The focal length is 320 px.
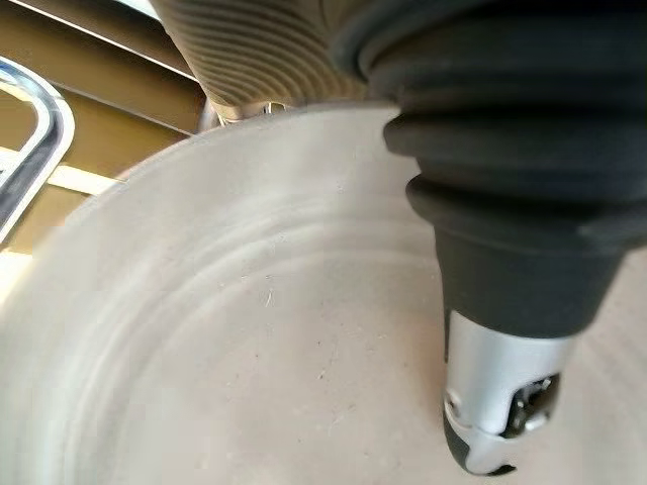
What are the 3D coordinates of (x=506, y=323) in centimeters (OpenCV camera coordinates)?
(3.9, 1.4, 7.0)

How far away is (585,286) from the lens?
0.198 feet

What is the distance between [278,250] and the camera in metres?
0.118

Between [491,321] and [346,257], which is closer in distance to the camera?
[491,321]

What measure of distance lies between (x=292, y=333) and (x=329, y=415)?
0.093 ft

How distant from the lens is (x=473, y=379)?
81 millimetres

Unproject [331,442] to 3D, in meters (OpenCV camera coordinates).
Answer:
(0.000, 0.054, 0.094)

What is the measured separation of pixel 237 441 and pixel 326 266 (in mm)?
63

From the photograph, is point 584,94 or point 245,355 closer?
point 584,94

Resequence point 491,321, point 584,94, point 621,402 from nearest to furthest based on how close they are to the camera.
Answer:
point 584,94
point 491,321
point 621,402

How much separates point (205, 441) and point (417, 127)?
0.339 feet

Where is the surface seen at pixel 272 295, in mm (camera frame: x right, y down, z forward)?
(-21, 13, 115)

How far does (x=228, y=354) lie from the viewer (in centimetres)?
10.8

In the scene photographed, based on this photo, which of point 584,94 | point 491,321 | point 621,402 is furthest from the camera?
point 621,402

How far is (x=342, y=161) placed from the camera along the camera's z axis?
0.108 metres

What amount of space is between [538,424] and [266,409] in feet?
0.250

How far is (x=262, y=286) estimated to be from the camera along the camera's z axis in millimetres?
116

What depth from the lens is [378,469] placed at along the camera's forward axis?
0.297 ft

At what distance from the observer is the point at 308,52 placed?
81mm

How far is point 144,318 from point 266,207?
0.181 feet

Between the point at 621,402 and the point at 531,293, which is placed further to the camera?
the point at 621,402

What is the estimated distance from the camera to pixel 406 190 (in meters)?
0.074
